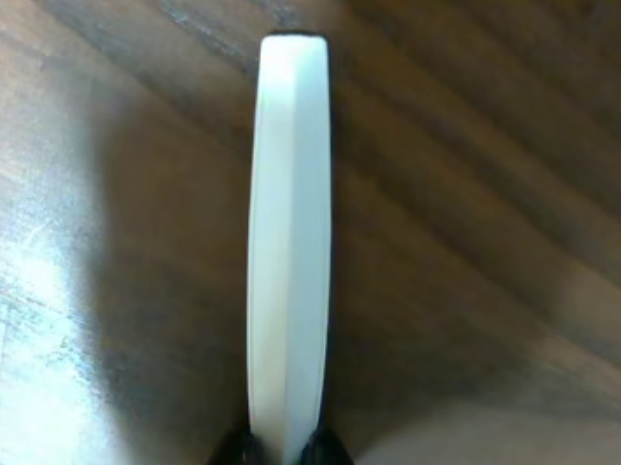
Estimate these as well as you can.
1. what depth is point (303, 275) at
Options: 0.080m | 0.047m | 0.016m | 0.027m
0.080m
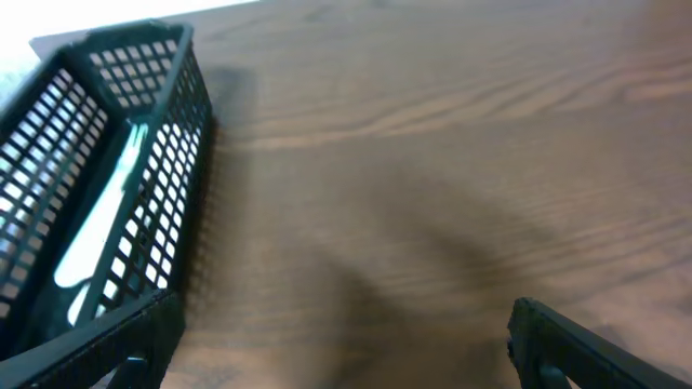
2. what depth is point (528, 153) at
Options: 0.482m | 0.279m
0.279m
